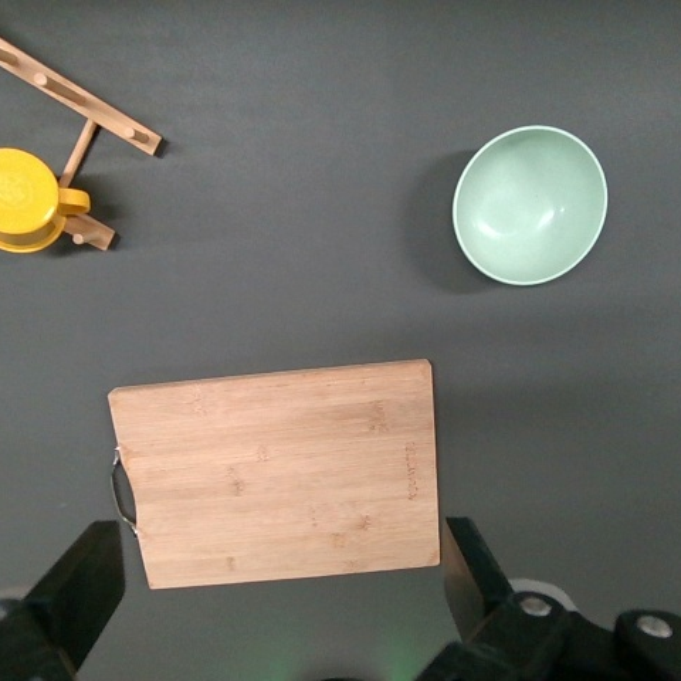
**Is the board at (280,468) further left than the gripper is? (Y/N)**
Y

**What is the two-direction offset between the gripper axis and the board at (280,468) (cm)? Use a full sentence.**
To line the gripper up with the board at (280,468) in its own frame, it should move 3.1 centimeters to the left and 10.3 centimeters down.

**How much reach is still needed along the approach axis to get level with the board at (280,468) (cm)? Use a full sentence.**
The approach-axis offset between the TCP and the board at (280,468) is 40.7 centimeters.

